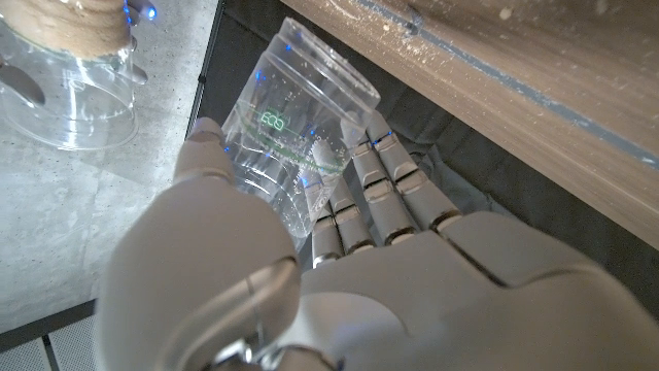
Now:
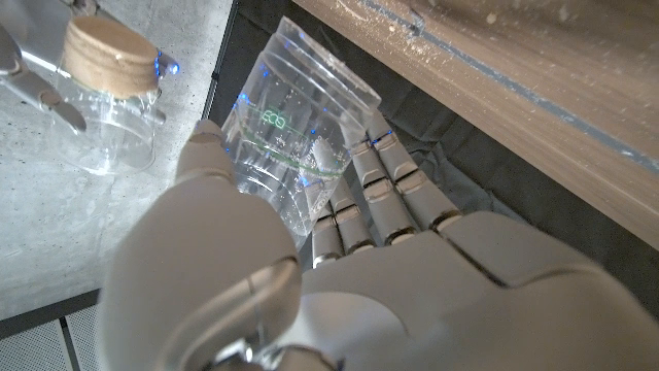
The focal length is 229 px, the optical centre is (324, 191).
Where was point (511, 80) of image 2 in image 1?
[519, 82]
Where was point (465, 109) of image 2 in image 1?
[462, 111]
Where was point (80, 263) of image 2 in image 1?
[63, 277]
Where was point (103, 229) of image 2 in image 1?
[87, 241]
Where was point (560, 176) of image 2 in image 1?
[561, 178]
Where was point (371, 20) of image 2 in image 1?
[363, 18]
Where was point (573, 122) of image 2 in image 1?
[587, 126]
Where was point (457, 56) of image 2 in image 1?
[459, 56]
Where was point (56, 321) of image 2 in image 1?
[38, 339]
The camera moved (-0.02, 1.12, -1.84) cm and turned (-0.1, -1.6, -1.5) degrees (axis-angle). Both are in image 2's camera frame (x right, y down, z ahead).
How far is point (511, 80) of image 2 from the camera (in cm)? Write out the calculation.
Same point in image 1: (519, 82)
Lens distortion: small, but non-square pixels can throw off triangulation
Depth by eye ≈ 17.2 cm
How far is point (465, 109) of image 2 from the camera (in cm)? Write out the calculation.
Same point in image 1: (462, 111)
Lens distortion: small, but non-square pixels can throw off triangulation
Depth by eye ≈ 35.3 cm
